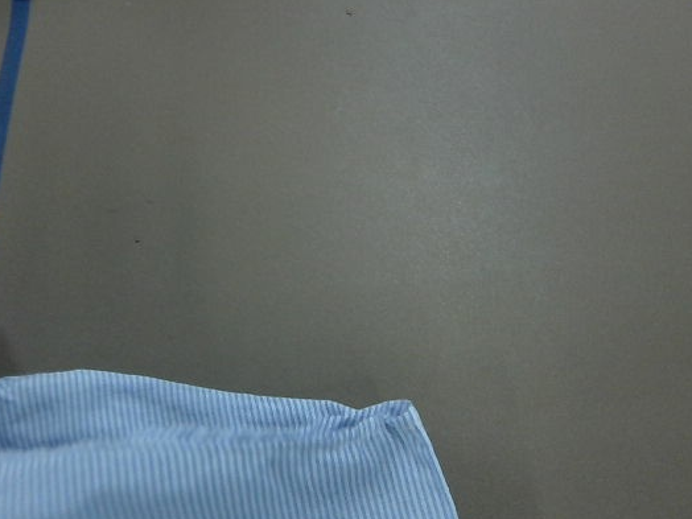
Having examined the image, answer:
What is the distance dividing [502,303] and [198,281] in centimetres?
13.9

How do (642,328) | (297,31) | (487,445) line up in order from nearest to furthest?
1. (487,445)
2. (642,328)
3. (297,31)

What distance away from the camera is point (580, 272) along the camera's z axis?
0.29m

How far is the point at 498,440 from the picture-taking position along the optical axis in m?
0.26

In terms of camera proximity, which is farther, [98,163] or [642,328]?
[98,163]

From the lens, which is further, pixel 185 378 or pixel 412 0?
pixel 412 0

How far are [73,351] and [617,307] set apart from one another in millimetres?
244

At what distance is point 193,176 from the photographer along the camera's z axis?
0.30 metres

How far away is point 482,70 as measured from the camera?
0.33 metres

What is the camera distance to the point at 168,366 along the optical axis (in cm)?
26.6

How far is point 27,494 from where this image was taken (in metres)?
0.23

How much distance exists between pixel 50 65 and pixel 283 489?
25.2cm

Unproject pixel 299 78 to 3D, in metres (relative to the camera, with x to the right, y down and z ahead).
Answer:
(-0.025, -0.098, 0.326)

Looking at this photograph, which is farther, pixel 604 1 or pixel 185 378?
pixel 604 1

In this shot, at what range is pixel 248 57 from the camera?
1.086 feet

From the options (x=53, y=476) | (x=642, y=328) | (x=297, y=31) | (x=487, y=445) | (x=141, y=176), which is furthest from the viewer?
(x=297, y=31)

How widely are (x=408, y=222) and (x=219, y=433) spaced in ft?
0.42

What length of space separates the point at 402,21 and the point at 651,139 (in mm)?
149

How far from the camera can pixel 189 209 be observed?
0.29 meters

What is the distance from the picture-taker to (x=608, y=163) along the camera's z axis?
1.017 ft

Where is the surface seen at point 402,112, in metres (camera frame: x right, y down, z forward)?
(0.030, -0.077, 0.319)

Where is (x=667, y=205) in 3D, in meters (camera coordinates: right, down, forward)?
(0.159, -0.027, 0.301)

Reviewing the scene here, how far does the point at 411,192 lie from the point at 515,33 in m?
0.12
